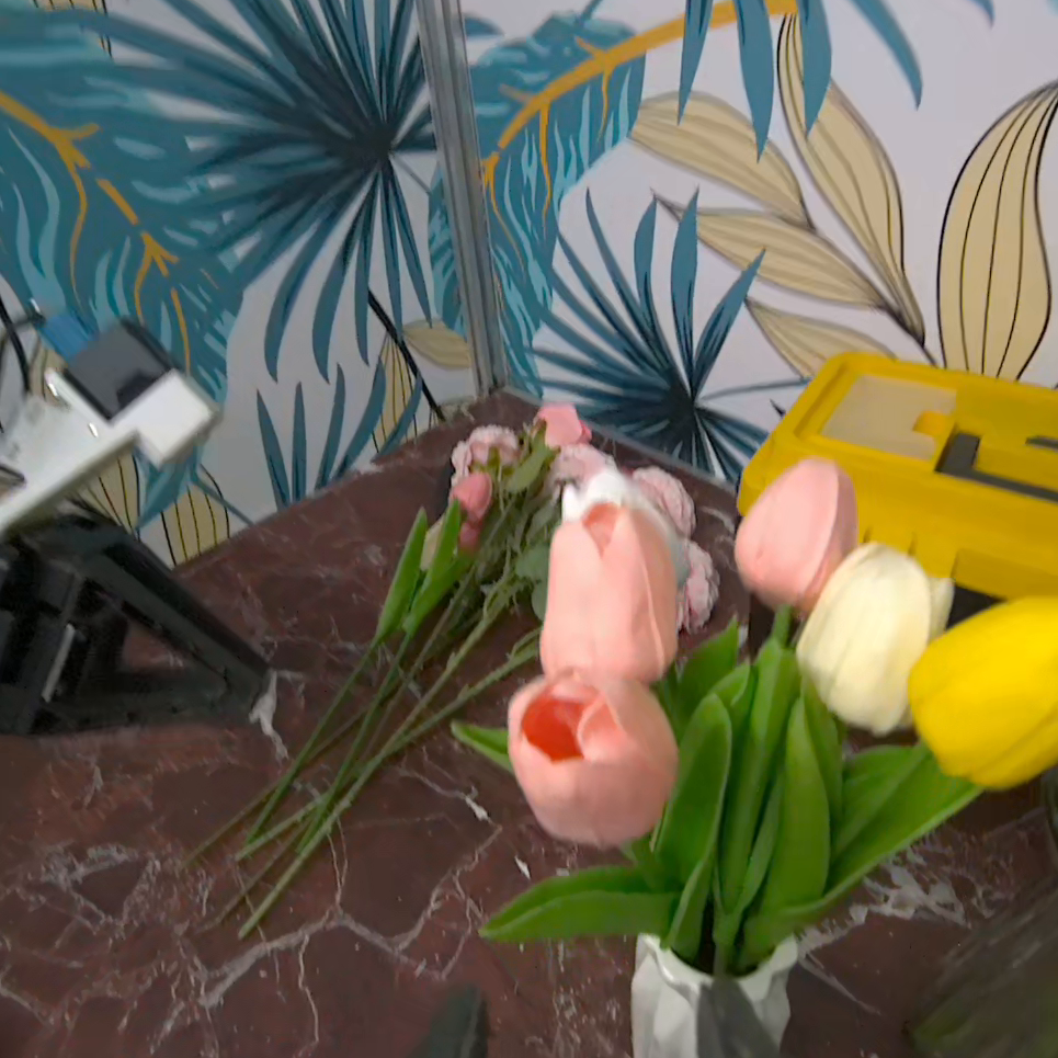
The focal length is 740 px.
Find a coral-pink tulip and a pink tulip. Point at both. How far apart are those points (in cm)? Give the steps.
Coral-pink tulip: pixel (798, 529), depth ≈ 20.7 cm
Pink tulip: pixel (594, 752), depth ≈ 13.7 cm
Offset across the image ≈ 7.3 cm
Depth offset = 20.7 - 13.7 = 7.0 cm
Straight-line distance = √(offset across the image² + depth offset²) = √(7.3² + 7.0²) = 10.1 cm
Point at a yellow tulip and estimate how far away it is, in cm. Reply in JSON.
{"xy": [1025, 679], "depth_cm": 15.6}
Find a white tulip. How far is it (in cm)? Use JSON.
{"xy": [879, 615], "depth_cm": 18.7}
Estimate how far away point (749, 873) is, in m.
0.226
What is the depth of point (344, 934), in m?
0.446
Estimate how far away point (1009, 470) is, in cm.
44.3
